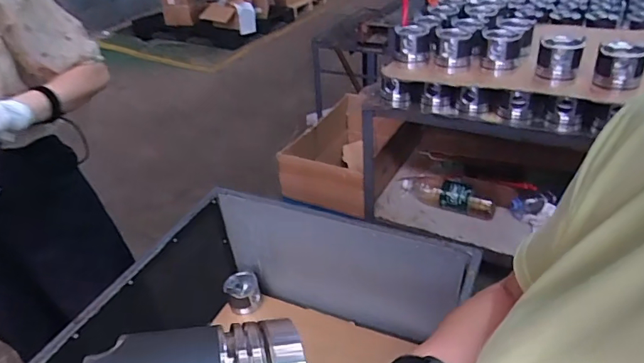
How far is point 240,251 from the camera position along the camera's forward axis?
1.362 m

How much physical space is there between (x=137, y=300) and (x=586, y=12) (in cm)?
178.0

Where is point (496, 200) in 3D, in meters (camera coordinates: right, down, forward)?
(0.588, 0.065, 1.538)

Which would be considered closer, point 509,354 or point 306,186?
point 509,354

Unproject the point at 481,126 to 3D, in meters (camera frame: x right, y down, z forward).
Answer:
(0.429, -0.148, 1.224)

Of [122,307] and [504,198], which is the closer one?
[122,307]

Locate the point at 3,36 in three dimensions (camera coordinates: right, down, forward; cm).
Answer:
(-58.4, -26.6, 83.5)

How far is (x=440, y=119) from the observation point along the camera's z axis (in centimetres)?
127.8

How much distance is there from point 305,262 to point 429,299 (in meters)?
0.347

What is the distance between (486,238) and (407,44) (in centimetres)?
67.6

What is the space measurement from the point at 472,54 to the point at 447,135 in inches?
12.64

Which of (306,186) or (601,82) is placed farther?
(306,186)

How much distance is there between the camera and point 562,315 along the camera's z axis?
234 millimetres

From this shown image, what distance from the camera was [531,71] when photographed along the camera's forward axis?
1.186 metres

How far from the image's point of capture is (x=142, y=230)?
208.7 centimetres

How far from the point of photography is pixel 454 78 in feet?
4.085

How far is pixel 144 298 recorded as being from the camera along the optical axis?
1316 millimetres

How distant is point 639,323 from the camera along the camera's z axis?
0.197 m

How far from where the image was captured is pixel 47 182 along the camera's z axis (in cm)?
98.7

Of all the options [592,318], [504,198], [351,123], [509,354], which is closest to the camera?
[592,318]

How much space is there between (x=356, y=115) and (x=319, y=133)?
0.212m

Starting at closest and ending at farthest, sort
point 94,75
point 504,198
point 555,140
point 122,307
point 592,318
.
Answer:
1. point 592,318
2. point 94,75
3. point 555,140
4. point 122,307
5. point 504,198

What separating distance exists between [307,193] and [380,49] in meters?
0.812
